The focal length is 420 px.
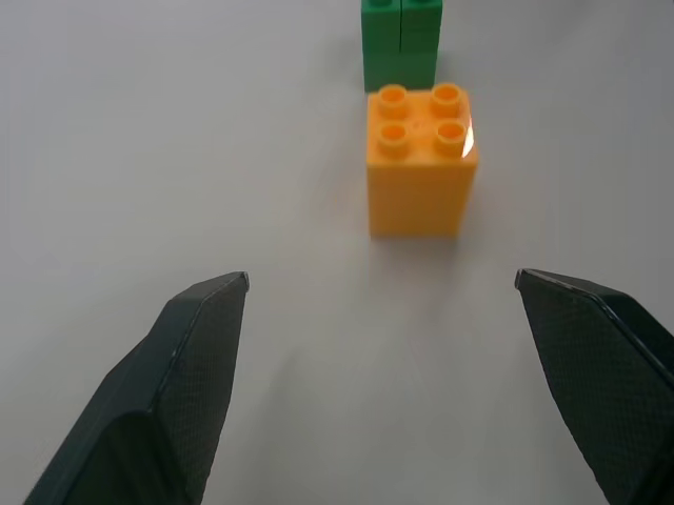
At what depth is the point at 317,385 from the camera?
121 mm

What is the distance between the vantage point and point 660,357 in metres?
0.060

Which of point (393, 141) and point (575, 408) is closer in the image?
point (575, 408)

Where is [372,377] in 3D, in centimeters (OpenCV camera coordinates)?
(1.0, 3.7, 12.3)

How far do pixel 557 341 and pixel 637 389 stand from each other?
0.021 meters

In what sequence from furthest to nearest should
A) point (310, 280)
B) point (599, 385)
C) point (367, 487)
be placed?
point (310, 280) → point (367, 487) → point (599, 385)

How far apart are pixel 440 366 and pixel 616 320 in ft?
0.203

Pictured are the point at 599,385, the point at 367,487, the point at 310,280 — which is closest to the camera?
the point at 599,385

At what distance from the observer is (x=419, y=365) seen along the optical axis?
124 millimetres

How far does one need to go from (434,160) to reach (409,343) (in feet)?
0.184

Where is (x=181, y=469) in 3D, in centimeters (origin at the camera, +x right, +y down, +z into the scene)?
(-2.3, 3.2, 6.1)

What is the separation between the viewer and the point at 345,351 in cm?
12.8

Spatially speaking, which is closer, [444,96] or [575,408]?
[575,408]

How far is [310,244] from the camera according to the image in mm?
152

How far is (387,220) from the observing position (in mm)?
146

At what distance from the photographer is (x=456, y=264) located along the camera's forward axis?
0.470ft

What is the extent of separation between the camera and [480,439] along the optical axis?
0.108 metres

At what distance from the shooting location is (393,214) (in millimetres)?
142

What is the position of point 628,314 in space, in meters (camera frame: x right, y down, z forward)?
(0.048, 0.010, 0.068)

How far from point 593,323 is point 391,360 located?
0.210ft

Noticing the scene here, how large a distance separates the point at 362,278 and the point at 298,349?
0.108 feet

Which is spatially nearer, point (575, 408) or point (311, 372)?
point (575, 408)
